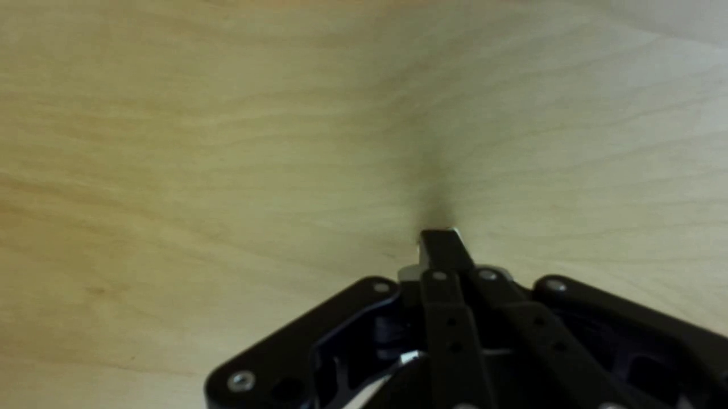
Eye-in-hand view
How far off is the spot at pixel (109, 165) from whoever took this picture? That's 6.5 in.
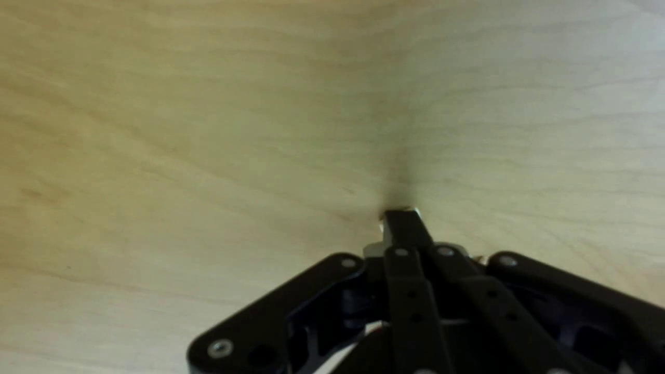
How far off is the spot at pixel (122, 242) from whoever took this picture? That's 6.6 in.
